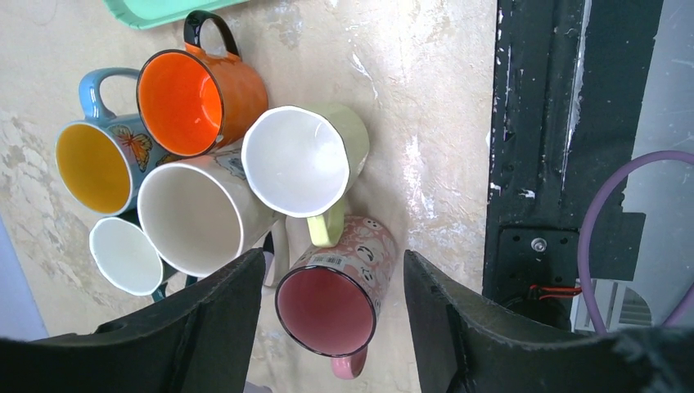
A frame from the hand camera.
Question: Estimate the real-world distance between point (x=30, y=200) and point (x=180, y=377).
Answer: 0.614 m

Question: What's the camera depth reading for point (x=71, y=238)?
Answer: 0.511 m

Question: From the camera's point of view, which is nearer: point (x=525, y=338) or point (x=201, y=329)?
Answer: point (x=525, y=338)

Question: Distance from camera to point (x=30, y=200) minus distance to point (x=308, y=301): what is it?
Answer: 0.214 m

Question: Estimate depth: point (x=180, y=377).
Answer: 0.074 m

